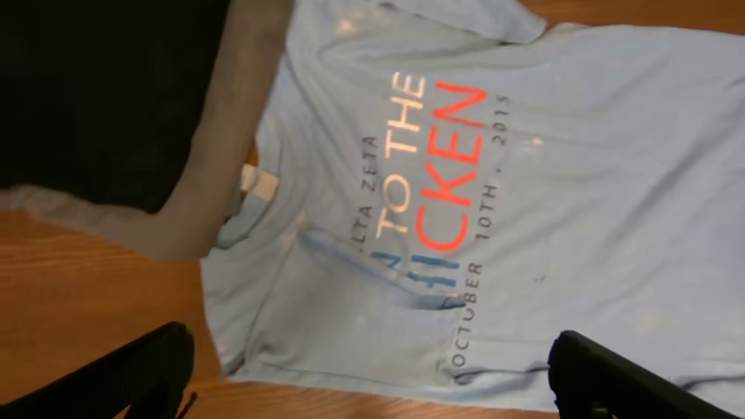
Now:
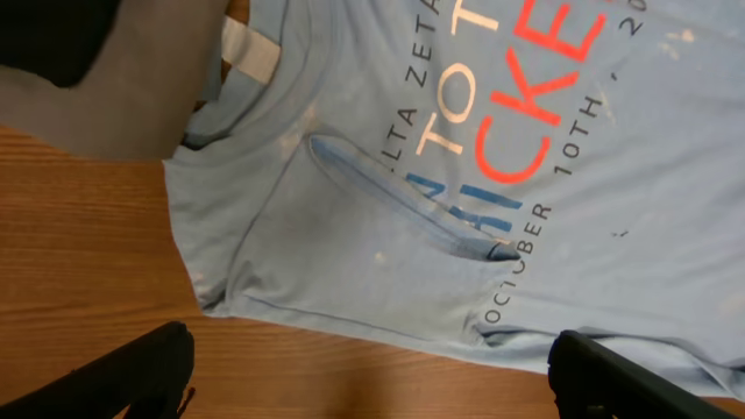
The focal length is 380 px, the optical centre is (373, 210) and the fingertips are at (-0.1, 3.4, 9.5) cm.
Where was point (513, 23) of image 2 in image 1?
[426, 147]
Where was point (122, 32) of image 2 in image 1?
[186, 180]
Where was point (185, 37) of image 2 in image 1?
[221, 178]
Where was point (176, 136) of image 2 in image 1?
[212, 241]
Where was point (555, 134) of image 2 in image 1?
[470, 212]
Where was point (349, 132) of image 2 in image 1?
[328, 227]
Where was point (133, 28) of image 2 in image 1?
[192, 177]
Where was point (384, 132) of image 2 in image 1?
[352, 224]
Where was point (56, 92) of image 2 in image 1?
[145, 218]
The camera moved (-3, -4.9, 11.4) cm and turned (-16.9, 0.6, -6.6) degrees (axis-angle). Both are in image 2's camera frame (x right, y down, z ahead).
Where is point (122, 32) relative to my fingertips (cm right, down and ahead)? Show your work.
Match in image 1: (186, 180)
Lens distortion: small
Without the rotation = (186, 180) rotated by (16.9, -0.6, 6.6) degrees = (178, 36)
Shift in x = 178 - 122 = 56 px
Pixels from centre = 178 - 373 = -195 px
Depth = (focal length * move right - pixels from centre * move ahead) / shift = (380 * (-3) - (-195) * 11.4) / 56 = (-1140 - (-2223)) / 56 = 1083 / 56 = 19.3 cm
Right of the camera: about -12.9 cm
Down from the camera: about -9.2 cm
Offset = (right, down, depth) - fingertips = (-12.9, -9.2, 19.3) - (-0.1, 3.4, 9.5) = (-12.8, -12.6, 9.8) cm
Between the fingers? no
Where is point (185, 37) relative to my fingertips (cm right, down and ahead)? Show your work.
Match in image 1: (221, 178)
Lens distortion: small
Without the rotation = (221, 178) rotated by (16.9, -0.6, 6.6) degrees = (216, 39)
Shift in x = 216 - 185 = 31 px
Pixels from centre = 216 - 373 = -157 px
Depth = (focal length * move right - pixels from centre * move ahead) / shift = (380 * (-3) - (-157) * 11.4) / 31 = (-1140 - (-1789.8)) / 31 = 649.8 / 31 = 21.0 cm
Right of the camera: about -10.5 cm
Down from the camera: about -9.7 cm
Offset = (right, down, depth) - fingertips = (-10.5, -9.7, 21.0) - (-0.1, 3.4, 9.5) = (-10.4, -13.1, 11.5) cm
Between the fingers? no
